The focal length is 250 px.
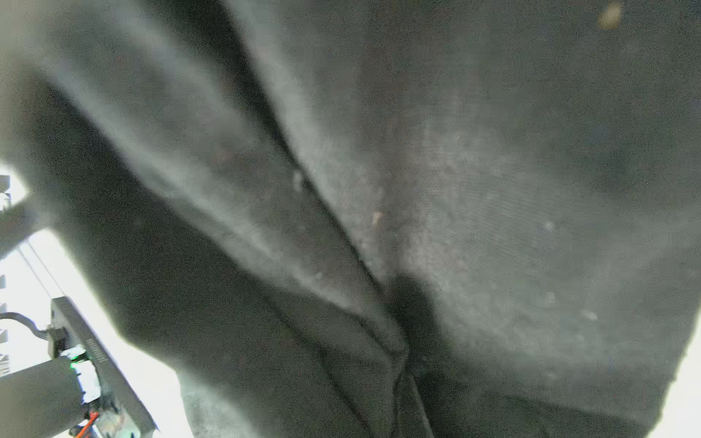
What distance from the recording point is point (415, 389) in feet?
0.27

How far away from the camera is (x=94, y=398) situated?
0.22 m

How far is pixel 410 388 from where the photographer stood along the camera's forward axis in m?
0.08

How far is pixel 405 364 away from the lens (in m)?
0.09

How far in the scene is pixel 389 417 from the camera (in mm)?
70
